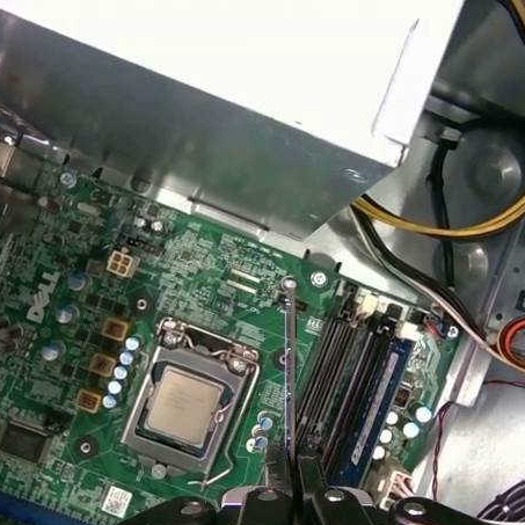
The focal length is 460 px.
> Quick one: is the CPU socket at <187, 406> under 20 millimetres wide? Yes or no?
no
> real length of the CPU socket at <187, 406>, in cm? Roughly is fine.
I'd guess 7 centimetres.
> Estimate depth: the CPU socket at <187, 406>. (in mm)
Approximately 220 millimetres.
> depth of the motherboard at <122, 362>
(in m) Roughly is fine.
Estimated at 0.22 metres.
